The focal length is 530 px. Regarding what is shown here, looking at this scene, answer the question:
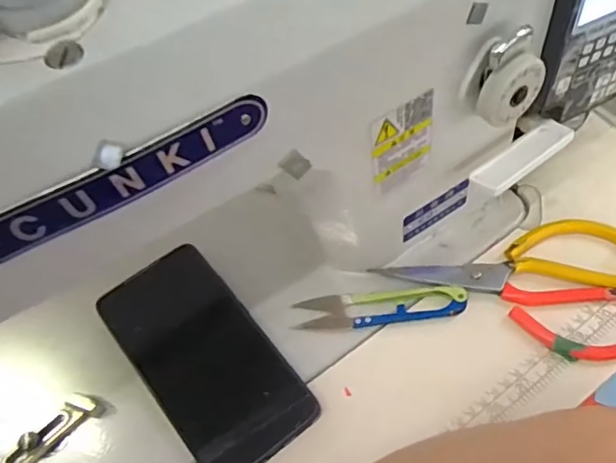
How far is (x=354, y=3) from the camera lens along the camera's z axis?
8.81 inches

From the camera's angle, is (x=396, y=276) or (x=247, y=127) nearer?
(x=247, y=127)

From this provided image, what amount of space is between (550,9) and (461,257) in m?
0.170

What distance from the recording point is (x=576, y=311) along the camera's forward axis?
0.336 metres

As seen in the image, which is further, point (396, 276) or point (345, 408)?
point (396, 276)

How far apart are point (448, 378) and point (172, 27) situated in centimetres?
24.8

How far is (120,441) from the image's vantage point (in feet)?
1.128

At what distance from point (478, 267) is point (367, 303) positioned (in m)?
0.083

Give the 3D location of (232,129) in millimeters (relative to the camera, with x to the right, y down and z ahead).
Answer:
(-28, -40, 226)

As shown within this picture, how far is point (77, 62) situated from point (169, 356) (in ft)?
1.053

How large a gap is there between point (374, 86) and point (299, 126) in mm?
41

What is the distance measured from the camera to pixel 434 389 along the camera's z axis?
0.324 m

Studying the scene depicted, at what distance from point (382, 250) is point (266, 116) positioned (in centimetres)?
17.7

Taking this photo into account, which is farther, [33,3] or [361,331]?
[361,331]

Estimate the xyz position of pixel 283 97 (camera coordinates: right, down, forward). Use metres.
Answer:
(-0.008, -0.054, 0.231)

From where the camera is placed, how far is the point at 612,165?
396mm

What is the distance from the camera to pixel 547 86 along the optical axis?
1.019 ft

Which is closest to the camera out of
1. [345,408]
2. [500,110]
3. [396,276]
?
[500,110]

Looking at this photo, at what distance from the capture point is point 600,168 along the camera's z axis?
1.302 ft

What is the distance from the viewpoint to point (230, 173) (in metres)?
0.243

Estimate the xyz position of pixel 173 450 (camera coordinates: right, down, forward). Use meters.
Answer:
(-0.082, 0.137, 0.333)

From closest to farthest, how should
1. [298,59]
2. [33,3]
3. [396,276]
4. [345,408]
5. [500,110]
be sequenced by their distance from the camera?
[33,3] → [298,59] → [500,110] → [345,408] → [396,276]

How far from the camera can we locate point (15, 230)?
0.209 metres
